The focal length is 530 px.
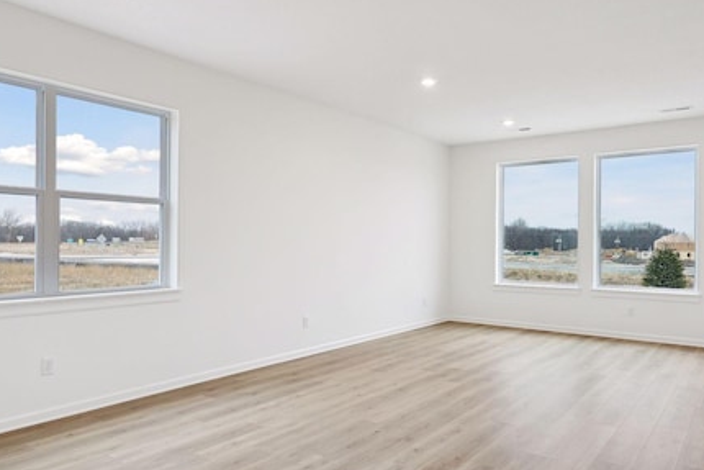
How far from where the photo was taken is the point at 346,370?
16.8 ft

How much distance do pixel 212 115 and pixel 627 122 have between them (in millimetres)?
5024

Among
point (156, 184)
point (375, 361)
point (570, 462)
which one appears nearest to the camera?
point (570, 462)

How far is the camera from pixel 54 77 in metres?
3.86

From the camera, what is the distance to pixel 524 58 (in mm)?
4308

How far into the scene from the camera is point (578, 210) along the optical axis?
7.07 m

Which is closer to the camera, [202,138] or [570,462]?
[570,462]

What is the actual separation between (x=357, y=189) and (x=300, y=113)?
124 cm

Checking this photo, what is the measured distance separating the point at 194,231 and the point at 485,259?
4.67 meters

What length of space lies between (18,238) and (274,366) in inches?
99.4

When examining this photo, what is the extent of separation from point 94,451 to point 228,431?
0.77 meters

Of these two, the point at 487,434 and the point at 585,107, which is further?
the point at 585,107

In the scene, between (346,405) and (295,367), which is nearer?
(346,405)

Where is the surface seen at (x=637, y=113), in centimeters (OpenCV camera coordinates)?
(338, -143, 602)

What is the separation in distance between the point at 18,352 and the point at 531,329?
599 cm

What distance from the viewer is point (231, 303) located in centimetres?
504

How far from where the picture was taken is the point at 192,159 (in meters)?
4.72

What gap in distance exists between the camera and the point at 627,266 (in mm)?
6748

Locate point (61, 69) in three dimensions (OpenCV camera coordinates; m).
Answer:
(-2.05, -1.17, 3.89)

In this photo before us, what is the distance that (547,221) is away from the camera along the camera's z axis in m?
7.43

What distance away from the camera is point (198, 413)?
12.8 ft

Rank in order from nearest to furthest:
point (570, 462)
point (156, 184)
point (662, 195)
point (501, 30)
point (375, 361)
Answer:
point (570, 462) → point (501, 30) → point (156, 184) → point (375, 361) → point (662, 195)

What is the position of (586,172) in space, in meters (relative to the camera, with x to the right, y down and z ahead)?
(3.20, -0.85, 6.97)
